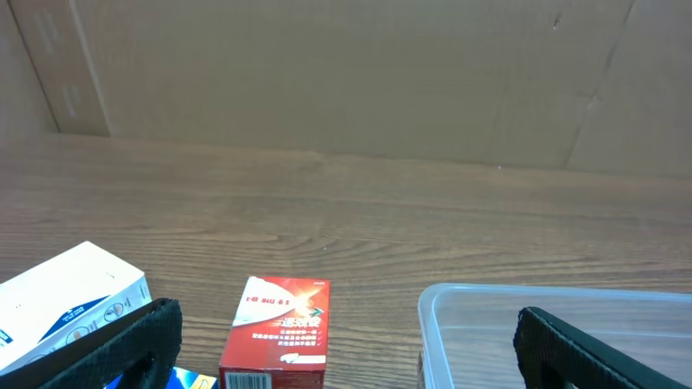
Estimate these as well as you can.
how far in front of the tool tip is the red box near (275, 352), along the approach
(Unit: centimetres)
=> Approx. 9.9 cm
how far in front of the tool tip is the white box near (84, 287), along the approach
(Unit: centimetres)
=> Approx. 14.0 cm
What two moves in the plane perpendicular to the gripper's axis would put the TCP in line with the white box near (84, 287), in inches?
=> Left 8.0 in and down 4.4 in
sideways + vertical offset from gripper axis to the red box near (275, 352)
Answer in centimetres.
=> Left 5.0 cm and down 13.3 cm
